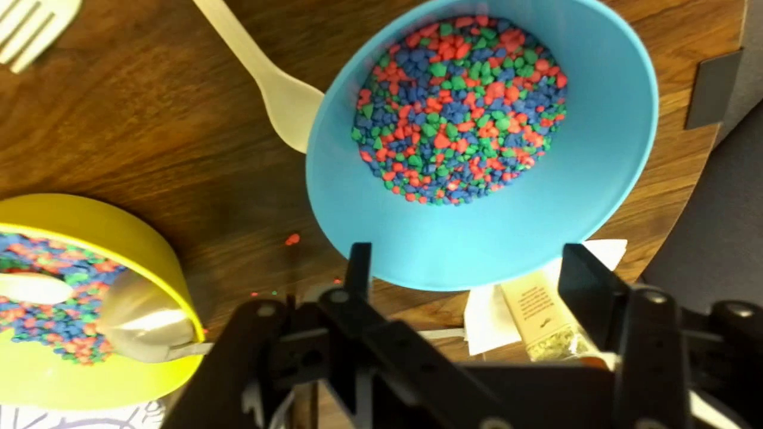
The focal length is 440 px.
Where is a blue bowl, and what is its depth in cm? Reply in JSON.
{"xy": [459, 244], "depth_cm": 28.7}
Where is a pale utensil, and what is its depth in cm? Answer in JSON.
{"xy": [292, 107], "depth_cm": 24.7}
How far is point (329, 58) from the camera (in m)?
0.238
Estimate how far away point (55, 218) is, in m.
0.229
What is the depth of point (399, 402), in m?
0.084
